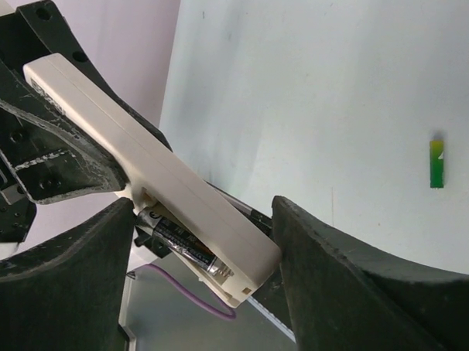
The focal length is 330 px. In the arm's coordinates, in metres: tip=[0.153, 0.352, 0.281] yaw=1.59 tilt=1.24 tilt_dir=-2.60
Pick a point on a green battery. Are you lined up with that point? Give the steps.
Green battery: at (436, 148)
Spot straight below the gripper: (202, 205)
Offset right in the image ≈ -0.001 m
Offset up in the image ≈ 0.046 m
Image right, in the arm's axes = (cos(yaw), sin(yaw)) = (cos(1.59), sin(1.59)) = (-0.019, 1.000)
Image up, in the arm's axes = (-sin(yaw), cos(yaw)) = (-1.000, -0.019)
Move = offset right × image right + offset up × image up = -0.001 × (-0.019, 1.000) + 0.046 × (-1.000, -0.019) = (-0.046, -0.002) m
Goal = tip + move = (0.153, 0.352) + (-0.046, -0.002) = (0.107, 0.350) m
Distance to move = √((-0.046)² + (-0.002)²) = 0.046 m
Lined up (within 0.02 m)? 0.046 ≥ 0.02, so no
